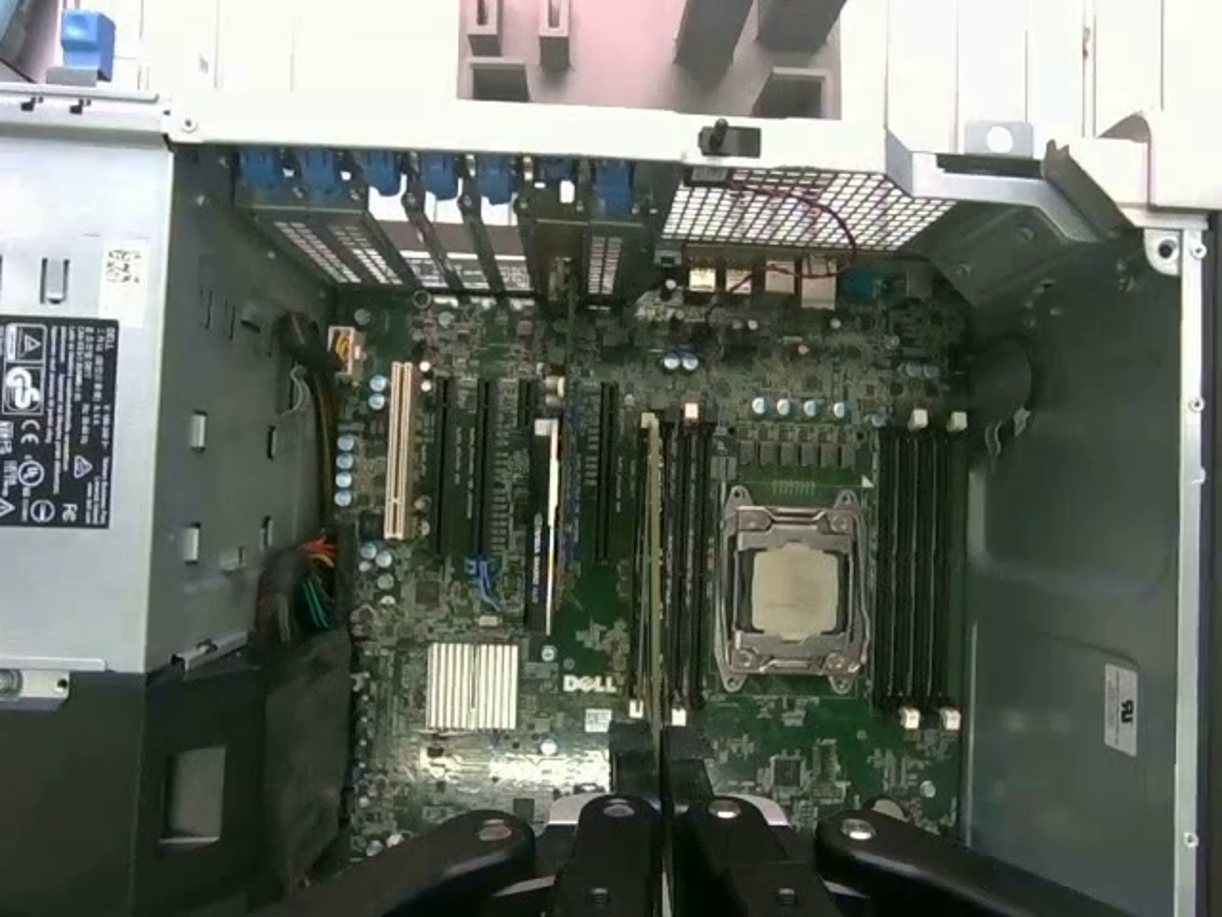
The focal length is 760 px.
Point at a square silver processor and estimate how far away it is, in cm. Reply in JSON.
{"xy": [791, 562], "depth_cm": 37.7}
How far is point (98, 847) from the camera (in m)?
0.22
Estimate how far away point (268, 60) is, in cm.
40.0
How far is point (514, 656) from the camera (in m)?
0.37
